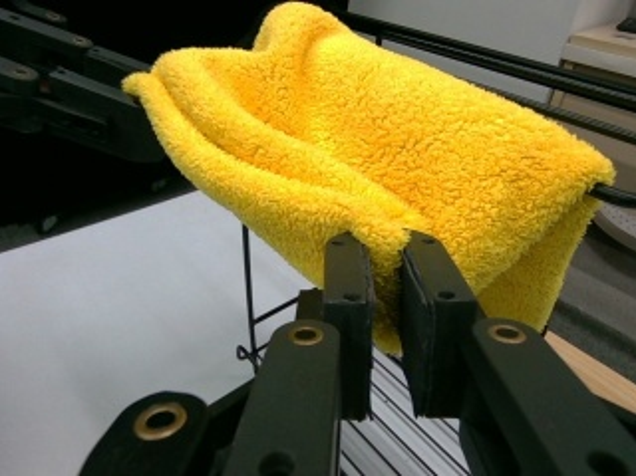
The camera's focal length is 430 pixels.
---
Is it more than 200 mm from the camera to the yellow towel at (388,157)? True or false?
False.
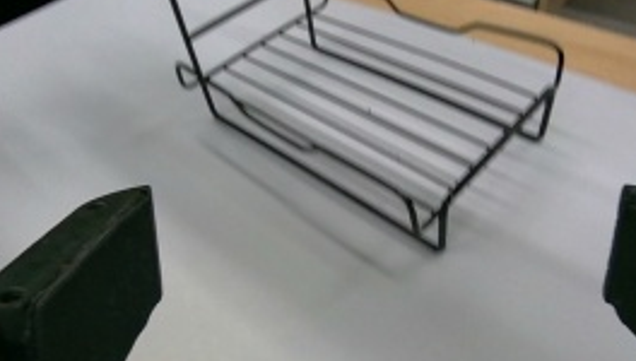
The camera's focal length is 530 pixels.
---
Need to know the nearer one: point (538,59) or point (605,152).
Point (605,152).
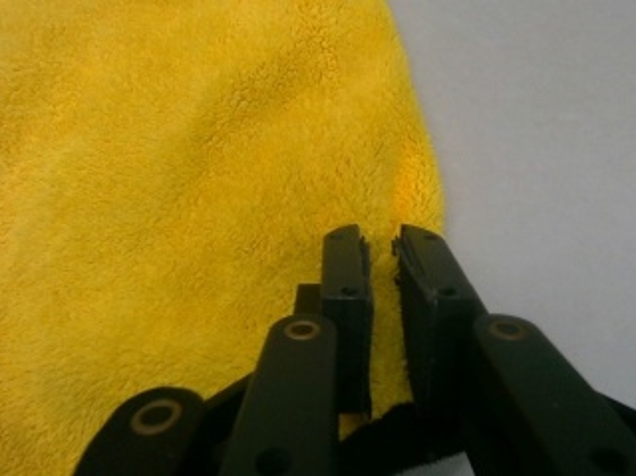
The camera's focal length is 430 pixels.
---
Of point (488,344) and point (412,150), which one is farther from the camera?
Point (412,150).
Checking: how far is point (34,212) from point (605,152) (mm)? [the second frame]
356 mm.
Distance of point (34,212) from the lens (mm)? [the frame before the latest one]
339 mm.
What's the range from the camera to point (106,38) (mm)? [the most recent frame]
123 mm.
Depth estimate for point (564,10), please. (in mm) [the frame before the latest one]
1525 mm.
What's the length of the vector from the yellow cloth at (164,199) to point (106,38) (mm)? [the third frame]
59 mm.
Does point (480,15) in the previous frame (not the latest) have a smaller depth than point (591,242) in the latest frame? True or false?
False.
